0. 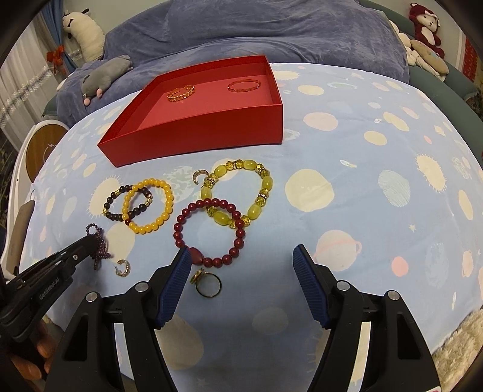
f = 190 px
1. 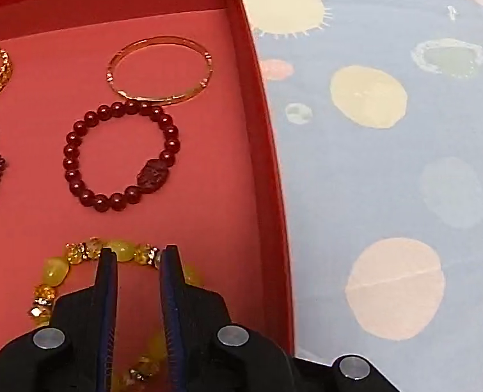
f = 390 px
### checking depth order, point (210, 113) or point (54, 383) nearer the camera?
point (54, 383)

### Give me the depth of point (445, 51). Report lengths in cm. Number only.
23.7

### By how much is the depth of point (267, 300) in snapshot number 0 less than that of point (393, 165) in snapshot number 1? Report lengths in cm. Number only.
7.2

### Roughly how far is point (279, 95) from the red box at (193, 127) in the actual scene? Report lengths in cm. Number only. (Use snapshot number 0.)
9.6

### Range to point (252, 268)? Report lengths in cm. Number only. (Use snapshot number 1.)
16.6

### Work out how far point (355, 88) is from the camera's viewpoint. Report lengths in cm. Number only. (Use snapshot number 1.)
21.7

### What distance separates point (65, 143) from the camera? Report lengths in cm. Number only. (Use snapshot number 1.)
19.4

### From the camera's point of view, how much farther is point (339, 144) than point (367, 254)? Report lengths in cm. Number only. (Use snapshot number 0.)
6.6

